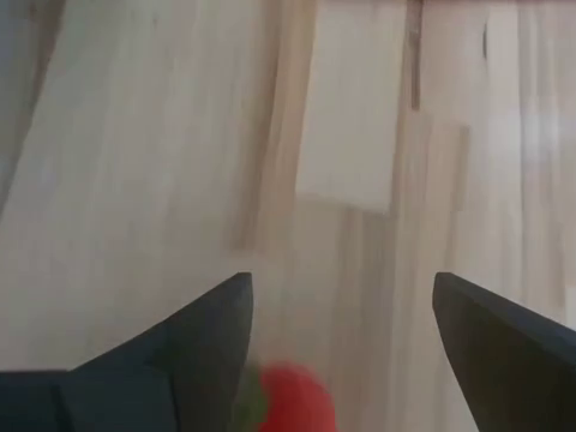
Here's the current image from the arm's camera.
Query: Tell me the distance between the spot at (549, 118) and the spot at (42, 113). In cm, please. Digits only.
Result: 22.9
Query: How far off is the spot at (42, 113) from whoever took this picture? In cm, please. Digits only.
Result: 13.6
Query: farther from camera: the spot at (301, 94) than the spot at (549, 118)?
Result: no
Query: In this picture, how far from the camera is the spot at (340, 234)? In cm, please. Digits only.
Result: 15.4
